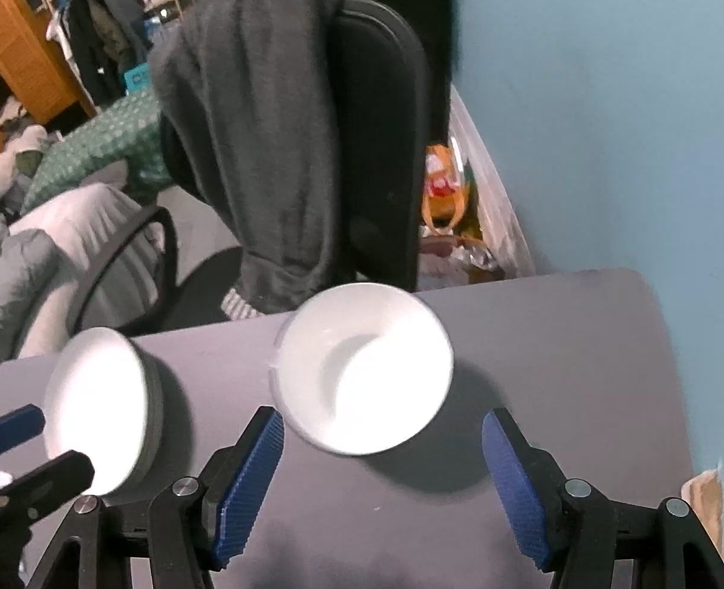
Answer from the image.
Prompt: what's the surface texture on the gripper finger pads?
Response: fine ridged texture

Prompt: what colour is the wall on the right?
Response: The wall is light blue.

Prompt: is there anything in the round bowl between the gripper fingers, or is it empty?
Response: It looks empty.

Prompt: Quick one: depth of the grey table at (566, 366)?
Response: That's 286 millimetres.

Prompt: Tell me the distance from the viewpoint to the surface at (617, 469).
Response: About 238 millimetres from the camera.

